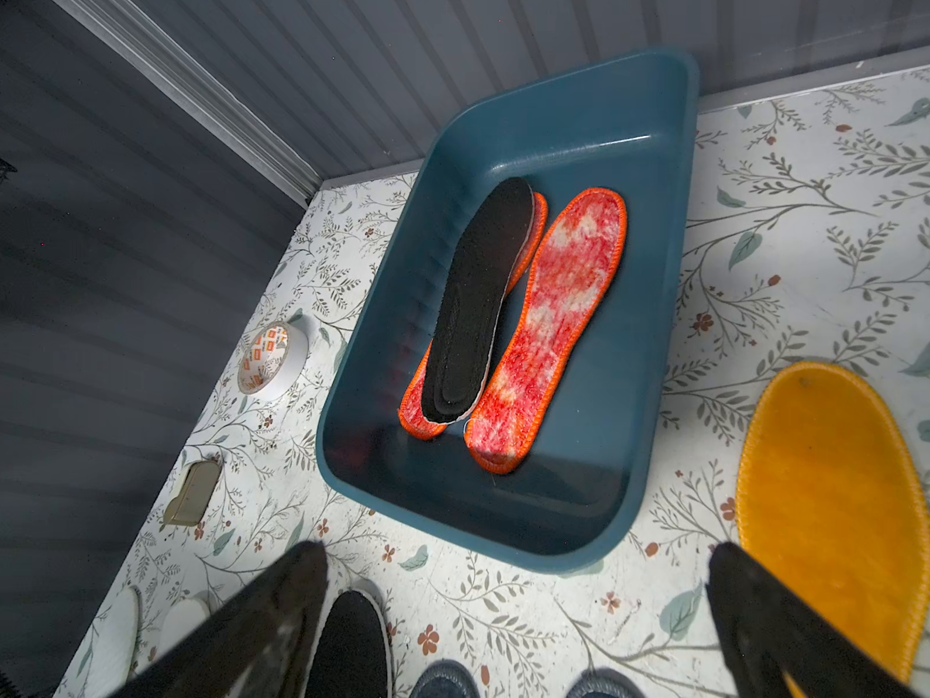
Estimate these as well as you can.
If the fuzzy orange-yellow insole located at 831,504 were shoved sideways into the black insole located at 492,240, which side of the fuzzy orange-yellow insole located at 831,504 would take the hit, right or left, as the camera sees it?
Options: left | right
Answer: left
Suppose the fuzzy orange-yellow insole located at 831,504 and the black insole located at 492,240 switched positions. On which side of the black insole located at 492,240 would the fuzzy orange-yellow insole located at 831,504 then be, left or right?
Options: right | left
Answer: left
